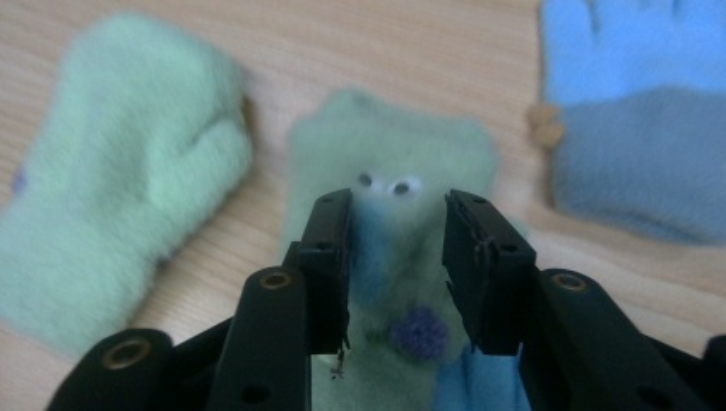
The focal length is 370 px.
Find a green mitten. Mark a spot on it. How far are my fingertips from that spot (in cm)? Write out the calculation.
Where the fingertips would meet: at (391, 226), depth ~ 11.2 cm
Green mitten: at (137, 163), depth ~ 12.4 cm
Ahead = object depth - fingertip depth = 12.4 - 11.2 = 1.2 cm
Right of the fingertips ~ -8.4 cm
Down from the fingertips ~ -2.0 cm
Distance = sqrt(ahead**2 + right**2 + down**2) = sqrt(1.2**2 + (-8.4)**2 + (-2.0)**2) = 8.7 cm
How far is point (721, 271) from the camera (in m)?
0.129
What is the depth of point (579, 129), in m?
0.133
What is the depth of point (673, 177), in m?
0.121
